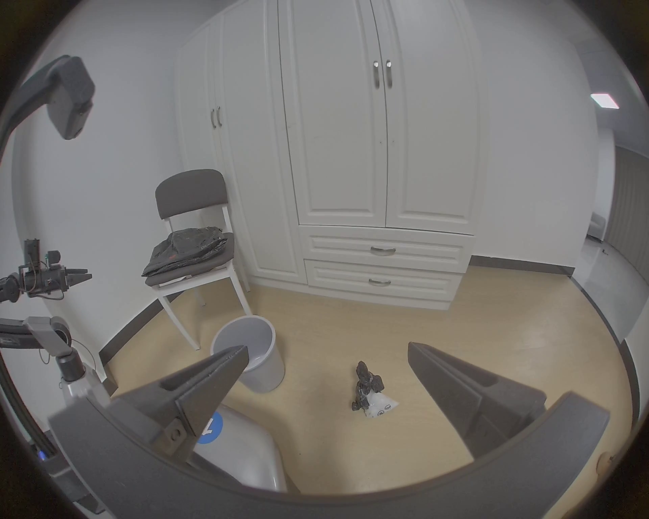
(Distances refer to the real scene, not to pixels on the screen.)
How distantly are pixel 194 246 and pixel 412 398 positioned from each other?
3.405 ft

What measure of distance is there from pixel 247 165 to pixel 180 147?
60.6 cm

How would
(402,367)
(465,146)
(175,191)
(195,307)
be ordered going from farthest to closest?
1. (195,307)
2. (175,191)
3. (402,367)
4. (465,146)

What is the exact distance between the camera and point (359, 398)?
454mm

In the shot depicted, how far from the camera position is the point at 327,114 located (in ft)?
1.807

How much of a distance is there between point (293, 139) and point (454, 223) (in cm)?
74.4

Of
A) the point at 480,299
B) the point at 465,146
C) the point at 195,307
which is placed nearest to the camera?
the point at 465,146

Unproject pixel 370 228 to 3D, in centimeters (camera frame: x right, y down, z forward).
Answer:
(19.6, -13.3, 72.6)

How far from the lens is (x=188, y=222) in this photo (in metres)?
1.088

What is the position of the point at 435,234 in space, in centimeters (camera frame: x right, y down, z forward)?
(45.9, -10.6, 64.3)

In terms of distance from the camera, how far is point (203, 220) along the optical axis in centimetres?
103.0

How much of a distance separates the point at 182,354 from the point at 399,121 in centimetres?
141.0

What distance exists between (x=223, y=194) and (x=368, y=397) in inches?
42.54

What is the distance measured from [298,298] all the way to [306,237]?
399 millimetres

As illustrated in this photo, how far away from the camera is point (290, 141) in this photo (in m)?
0.640

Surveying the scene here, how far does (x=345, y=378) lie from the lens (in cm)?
59.3

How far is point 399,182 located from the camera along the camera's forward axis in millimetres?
606

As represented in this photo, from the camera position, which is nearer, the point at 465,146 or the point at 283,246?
the point at 465,146

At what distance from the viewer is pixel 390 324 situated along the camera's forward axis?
0.807 m

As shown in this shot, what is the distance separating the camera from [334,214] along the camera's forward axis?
0.751m

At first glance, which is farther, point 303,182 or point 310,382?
point 303,182

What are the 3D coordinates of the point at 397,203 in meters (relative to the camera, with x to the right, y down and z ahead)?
(0.291, -0.224, 0.650)

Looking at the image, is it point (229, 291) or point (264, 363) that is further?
point (229, 291)
